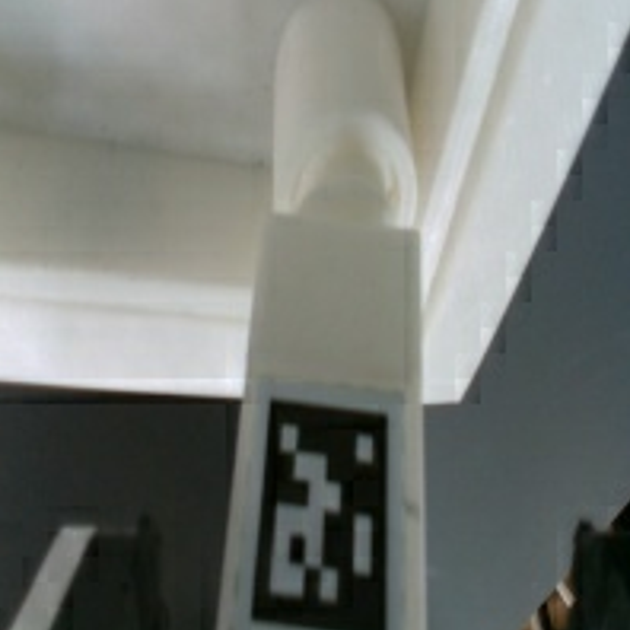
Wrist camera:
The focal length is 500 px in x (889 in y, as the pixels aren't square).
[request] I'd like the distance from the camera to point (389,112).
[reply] About 10.6 centimeters
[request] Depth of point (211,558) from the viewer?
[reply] About 27.1 centimeters
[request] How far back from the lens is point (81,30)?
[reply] About 11.9 centimeters
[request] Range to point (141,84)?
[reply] About 12.7 centimeters
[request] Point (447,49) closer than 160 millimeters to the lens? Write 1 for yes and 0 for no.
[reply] 1
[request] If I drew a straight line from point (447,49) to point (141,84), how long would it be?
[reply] About 7.4 centimeters
